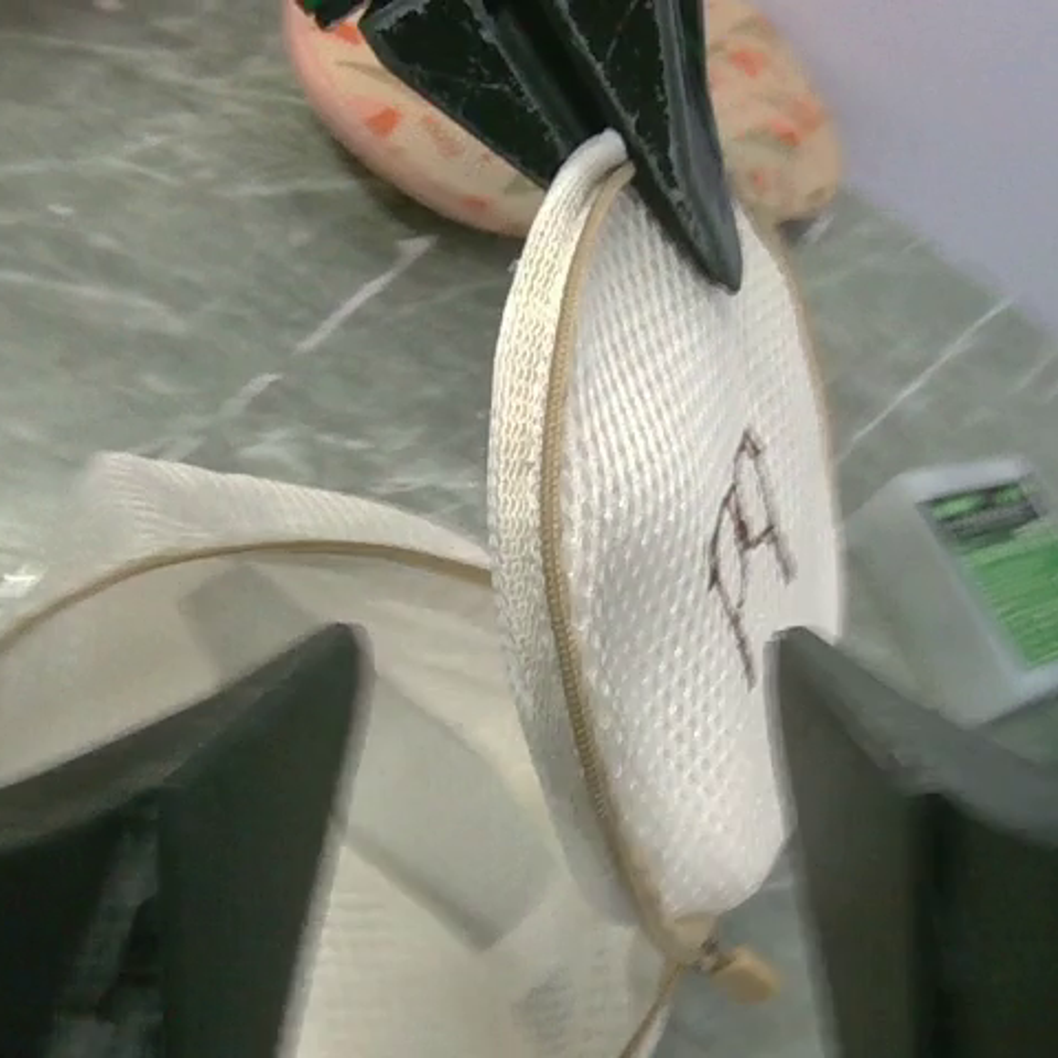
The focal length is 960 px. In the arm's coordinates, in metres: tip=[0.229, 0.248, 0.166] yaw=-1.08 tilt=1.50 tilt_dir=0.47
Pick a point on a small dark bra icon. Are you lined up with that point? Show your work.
Small dark bra icon: at (746, 534)
Where the gripper would land if lowered straight down: (566, 644)
Error right in the picture: about 0.043 m
Error up in the picture: about 0.043 m
Picture right, in the arm's axes = (cos(yaw), sin(yaw)) = (cos(-1.08), sin(-1.08)) = (0.471, -0.882)
Picture up, in the arm's axes = (-sin(yaw), cos(yaw)) = (0.882, 0.471)
Move = error right * picture right + error up * picture up = 0.043 * (0.471, -0.882) + 0.043 * (0.882, 0.471) = (0.058, -0.018) m
New position = tip + move = (0.229, 0.248) + (0.058, -0.018) = (0.287, 0.230) m
Distance to move = sqrt(0.058^2 + (-0.018)^2) = 0.061 m
Lined up (within 0.02 m)? 0.061 >= 0.02, so no
